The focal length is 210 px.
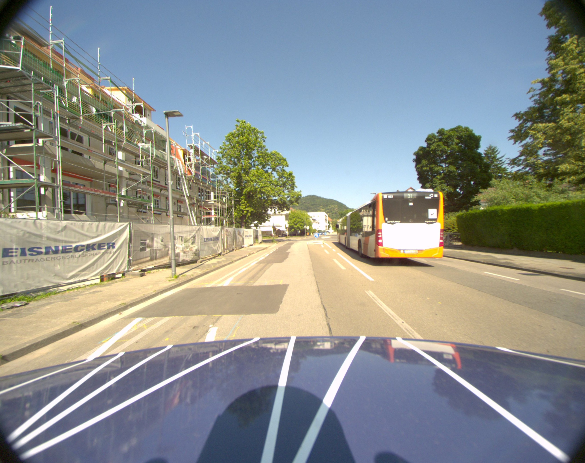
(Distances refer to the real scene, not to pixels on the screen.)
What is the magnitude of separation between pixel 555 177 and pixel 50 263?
25257mm

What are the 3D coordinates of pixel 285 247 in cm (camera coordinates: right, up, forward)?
(-84, -150, 2225)

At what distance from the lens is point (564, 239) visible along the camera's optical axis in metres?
8.43

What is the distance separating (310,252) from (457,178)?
22696 mm

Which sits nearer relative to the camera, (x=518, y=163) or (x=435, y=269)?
(x=435, y=269)

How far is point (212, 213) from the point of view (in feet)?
98.0

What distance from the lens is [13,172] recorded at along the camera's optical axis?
9403 mm

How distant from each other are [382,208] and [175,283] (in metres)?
7.88

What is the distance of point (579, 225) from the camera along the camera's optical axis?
7.92m

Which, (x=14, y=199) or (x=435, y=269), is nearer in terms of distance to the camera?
(x=435, y=269)

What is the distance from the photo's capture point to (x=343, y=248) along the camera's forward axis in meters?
18.7

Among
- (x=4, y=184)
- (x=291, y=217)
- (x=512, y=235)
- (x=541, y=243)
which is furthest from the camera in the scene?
(x=291, y=217)

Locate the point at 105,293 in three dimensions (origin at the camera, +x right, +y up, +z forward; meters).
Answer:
(-5.54, -1.74, 6.04)

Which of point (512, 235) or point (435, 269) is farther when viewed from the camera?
point (512, 235)

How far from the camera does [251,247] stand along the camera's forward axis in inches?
905

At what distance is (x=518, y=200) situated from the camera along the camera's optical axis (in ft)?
39.5

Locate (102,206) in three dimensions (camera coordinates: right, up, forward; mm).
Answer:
(-12619, 1768, 13543)

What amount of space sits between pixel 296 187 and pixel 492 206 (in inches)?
956

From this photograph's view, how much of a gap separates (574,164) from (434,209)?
12854 mm

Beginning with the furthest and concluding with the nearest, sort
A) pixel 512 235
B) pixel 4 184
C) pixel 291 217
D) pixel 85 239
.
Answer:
pixel 291 217
pixel 512 235
pixel 4 184
pixel 85 239

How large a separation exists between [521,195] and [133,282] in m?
19.7

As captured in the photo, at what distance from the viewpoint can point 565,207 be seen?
327 inches

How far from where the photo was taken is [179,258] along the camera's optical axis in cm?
953
